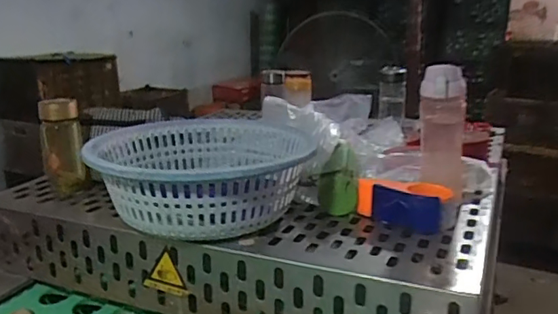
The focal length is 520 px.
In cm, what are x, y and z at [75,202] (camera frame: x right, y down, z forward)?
(-40.1, 9.0, 103.1)

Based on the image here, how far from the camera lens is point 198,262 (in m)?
0.820

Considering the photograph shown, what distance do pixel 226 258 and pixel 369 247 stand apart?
218 mm

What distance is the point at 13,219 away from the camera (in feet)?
3.282

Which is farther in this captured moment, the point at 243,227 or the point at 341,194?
the point at 341,194

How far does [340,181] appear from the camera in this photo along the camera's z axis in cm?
91.6

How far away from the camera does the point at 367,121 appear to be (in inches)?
49.67

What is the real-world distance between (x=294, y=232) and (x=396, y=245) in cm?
16.1

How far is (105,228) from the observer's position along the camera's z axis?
35.33 inches

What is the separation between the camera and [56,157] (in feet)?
3.431

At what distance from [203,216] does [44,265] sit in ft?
1.410

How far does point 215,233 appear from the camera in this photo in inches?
31.12

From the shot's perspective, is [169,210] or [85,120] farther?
[85,120]

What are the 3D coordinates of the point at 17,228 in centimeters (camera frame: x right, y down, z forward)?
(-49.9, 13.6, 100.2)

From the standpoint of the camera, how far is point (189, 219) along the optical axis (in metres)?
0.773

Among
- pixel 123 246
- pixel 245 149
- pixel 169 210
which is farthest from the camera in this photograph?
pixel 245 149

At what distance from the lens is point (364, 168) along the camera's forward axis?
103.3cm

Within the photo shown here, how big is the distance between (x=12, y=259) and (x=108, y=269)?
0.259 meters

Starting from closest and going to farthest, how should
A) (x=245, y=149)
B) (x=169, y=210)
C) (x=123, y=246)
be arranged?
(x=169, y=210)
(x=123, y=246)
(x=245, y=149)

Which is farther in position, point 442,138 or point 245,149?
point 245,149

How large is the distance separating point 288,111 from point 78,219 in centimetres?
47.1

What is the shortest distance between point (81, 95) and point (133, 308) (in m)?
1.851

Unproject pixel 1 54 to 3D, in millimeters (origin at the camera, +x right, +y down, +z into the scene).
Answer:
(-1299, -479, 2454)
